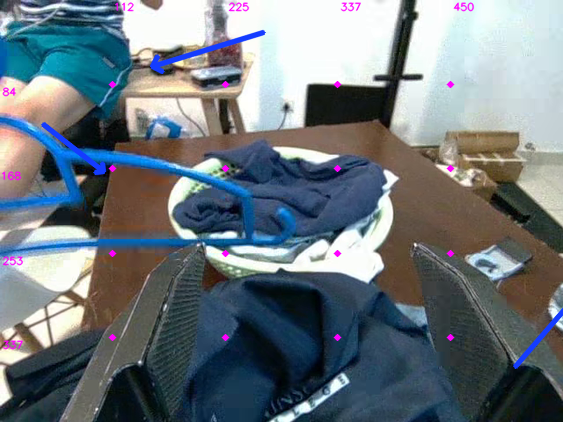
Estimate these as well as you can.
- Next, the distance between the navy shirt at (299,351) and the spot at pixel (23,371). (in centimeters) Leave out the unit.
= 23.9
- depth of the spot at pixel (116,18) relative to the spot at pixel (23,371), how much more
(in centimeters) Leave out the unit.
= 84.3
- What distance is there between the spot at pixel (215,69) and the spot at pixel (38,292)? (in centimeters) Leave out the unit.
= 83.2
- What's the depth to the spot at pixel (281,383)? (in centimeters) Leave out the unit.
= 24.5
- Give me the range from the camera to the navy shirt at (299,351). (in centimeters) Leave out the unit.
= 24.5
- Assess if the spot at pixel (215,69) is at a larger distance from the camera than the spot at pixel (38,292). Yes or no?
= yes
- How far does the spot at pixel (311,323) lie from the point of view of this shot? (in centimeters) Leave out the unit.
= 25.4
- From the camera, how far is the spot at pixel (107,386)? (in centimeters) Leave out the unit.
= 6.4
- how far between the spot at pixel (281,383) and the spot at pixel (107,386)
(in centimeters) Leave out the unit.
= 20.4
